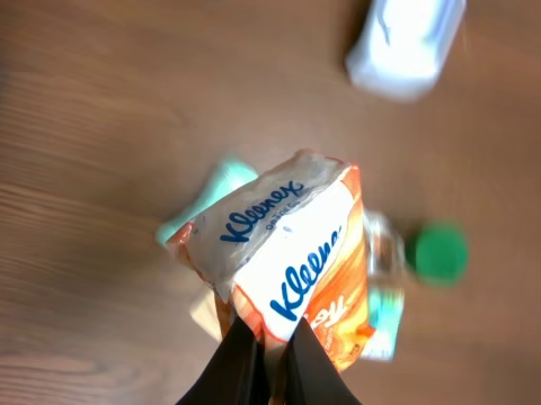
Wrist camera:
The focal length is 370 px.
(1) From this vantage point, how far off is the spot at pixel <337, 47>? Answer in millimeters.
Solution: 450 mm
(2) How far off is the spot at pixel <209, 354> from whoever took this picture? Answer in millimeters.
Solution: 413 mm
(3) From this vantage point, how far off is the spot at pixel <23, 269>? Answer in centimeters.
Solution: 37.1 cm
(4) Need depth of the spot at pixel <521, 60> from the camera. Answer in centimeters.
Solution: 51.2 cm
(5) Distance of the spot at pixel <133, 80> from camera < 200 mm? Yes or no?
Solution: No
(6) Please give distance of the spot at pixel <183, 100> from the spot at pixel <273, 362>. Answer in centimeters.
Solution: 37.4 cm
